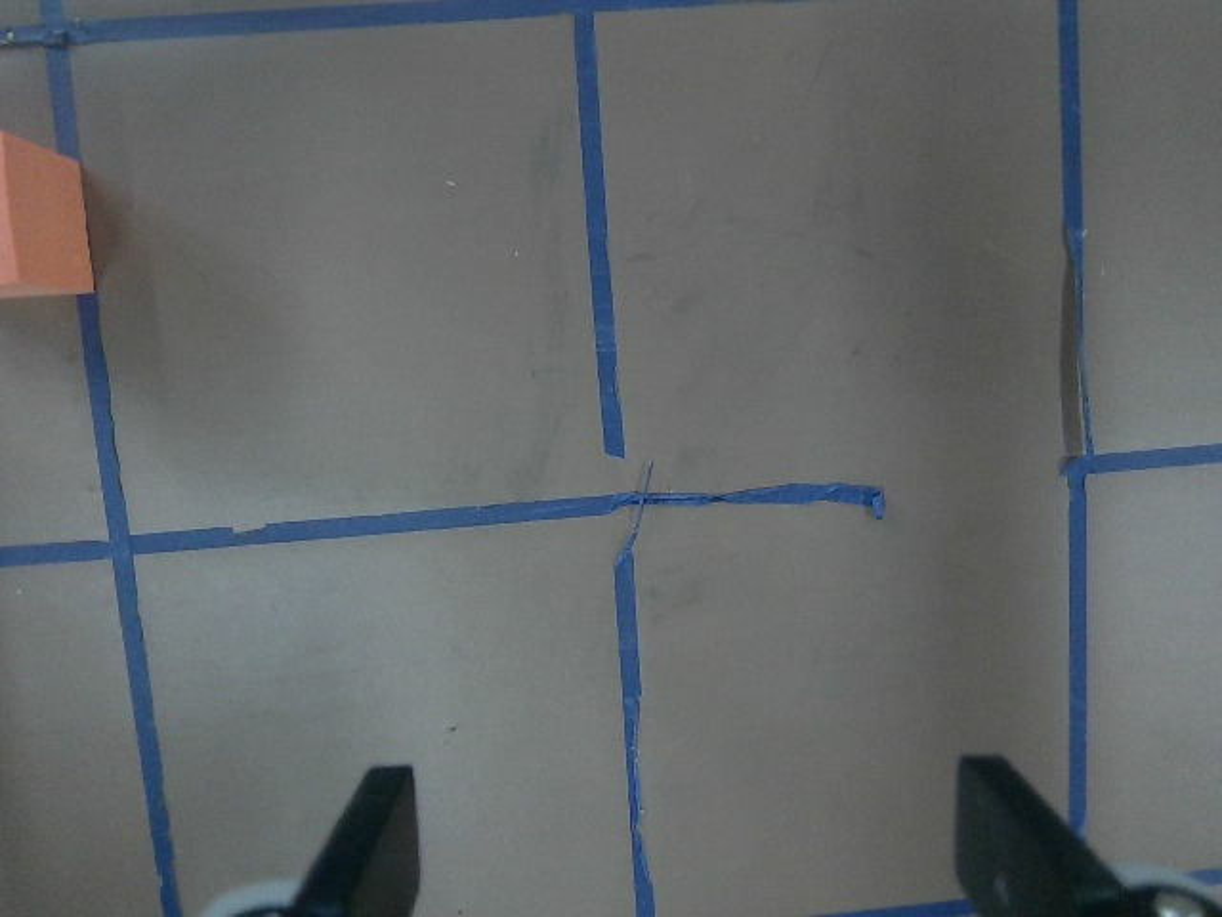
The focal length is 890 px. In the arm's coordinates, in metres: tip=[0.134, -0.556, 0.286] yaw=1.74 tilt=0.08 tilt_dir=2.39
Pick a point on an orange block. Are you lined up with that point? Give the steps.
Orange block: at (44, 243)
Spot straight below the gripper: (605, 545)
Offset right in the image ≈ -0.241 m
Offset up in the image ≈ 0.146 m
Image right, in the arm's axes = (cos(yaw), sin(yaw)) = (cos(1.74), sin(1.74)) = (-0.168, 0.986)
Image up, in the arm's axes = (-sin(yaw), cos(yaw)) = (-0.986, -0.168)
Move = offset right · image right + offset up · image up = -0.241 · (-0.168, 0.986) + 0.146 · (-0.986, -0.168) = (-0.103, -0.262) m
Target = tip + move = (0.134, -0.556) + (-0.103, -0.262) = (0.031, -0.818) m
Distance to move = √((-0.103)² + (-0.262)²) = 0.282 m
Lined up (within 0.02 m)? 0.282 ≥ 0.02, so no
